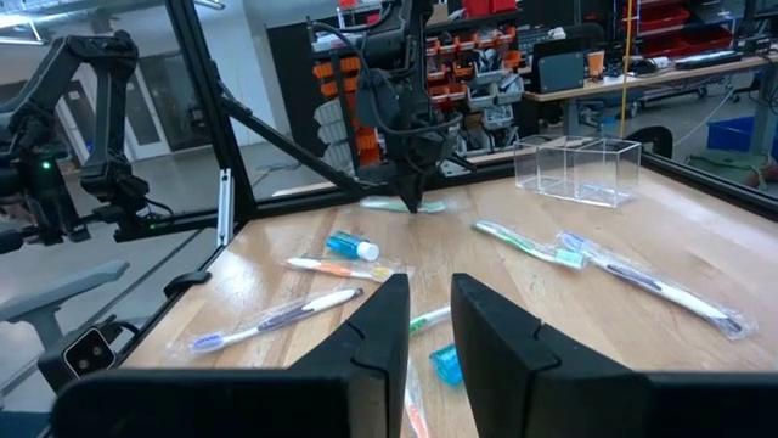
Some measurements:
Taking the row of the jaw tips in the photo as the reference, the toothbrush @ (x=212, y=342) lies below it.
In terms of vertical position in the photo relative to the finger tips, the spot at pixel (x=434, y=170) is further up.
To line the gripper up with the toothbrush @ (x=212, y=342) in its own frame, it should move 193 millimetres left and 199 millimetres down.
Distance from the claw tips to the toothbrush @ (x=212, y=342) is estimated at 361 millimetres.
